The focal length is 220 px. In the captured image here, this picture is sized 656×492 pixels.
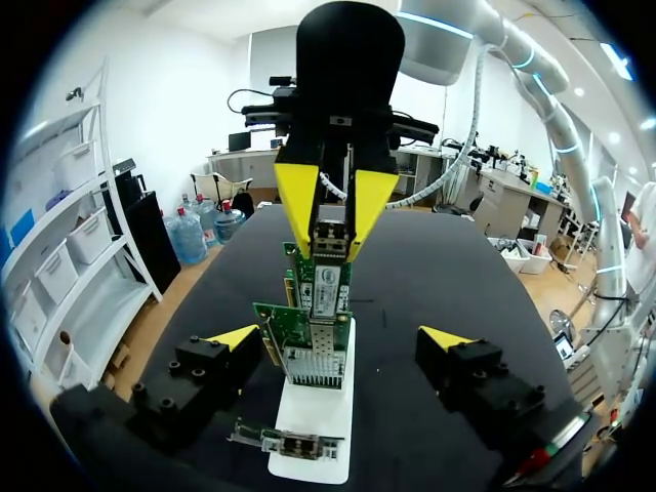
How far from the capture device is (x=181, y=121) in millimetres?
1544

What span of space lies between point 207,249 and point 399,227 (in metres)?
1.742

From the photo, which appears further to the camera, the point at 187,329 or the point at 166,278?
the point at 166,278

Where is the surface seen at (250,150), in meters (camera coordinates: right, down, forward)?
(-1.029, -1.183, 2.197)

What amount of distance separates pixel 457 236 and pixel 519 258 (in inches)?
60.90

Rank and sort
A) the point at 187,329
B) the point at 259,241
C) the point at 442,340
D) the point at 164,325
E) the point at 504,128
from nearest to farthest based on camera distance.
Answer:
the point at 442,340 < the point at 187,329 < the point at 259,241 < the point at 164,325 < the point at 504,128

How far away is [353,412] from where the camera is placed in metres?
0.190

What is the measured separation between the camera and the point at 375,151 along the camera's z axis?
0.137m

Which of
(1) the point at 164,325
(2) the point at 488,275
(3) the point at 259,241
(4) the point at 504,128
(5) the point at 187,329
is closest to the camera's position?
(5) the point at 187,329

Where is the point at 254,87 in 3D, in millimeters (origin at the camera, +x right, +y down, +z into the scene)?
(-1162, -2274, 2205)

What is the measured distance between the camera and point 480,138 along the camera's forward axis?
218.5cm

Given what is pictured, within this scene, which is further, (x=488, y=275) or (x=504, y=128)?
(x=504, y=128)

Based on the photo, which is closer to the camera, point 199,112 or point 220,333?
point 220,333

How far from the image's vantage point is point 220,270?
388 millimetres

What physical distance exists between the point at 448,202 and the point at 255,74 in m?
3.105

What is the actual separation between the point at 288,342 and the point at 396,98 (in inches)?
116.74

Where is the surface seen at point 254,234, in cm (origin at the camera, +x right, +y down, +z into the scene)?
(-20.5, -4.0, 50.3)

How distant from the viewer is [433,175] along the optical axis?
8.247ft

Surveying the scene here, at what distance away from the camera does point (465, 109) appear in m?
2.050

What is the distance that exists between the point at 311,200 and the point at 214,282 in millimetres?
336

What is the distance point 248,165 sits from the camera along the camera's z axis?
111.58 inches

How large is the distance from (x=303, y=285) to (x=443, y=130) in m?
3.004

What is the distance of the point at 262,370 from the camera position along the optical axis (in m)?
0.230
